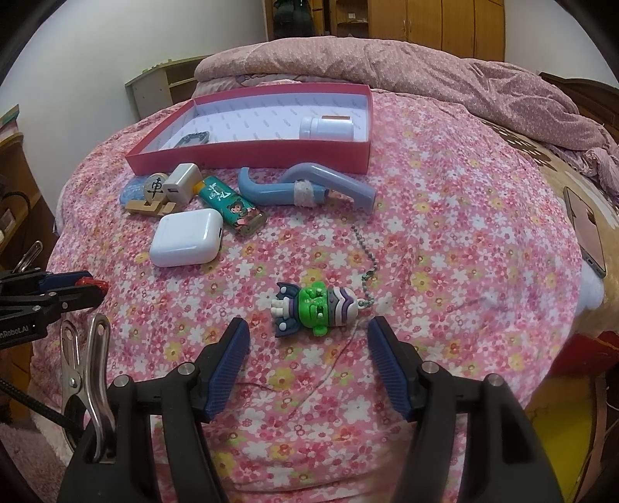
Order pixel x=345, y=375 and pixel x=423, y=395 by distance to the camera: which is closest?
Pixel x=423, y=395

Estimate the distance between the camera and pixel x=442, y=230.
5.7in

Would you say pixel x=378, y=324 sits under 7in away from the camera? Yes or no?
Yes

What distance separates pixel x=444, y=174 from the camera?
6.6in

Please report the distance between the lens and pixel x=445, y=202.
6.1in

Find the distance between pixel x=322, y=98 and the camera.
11.0in

What's the 3D distance pixel x=322, y=98 to pixel x=423, y=395?
13.7in

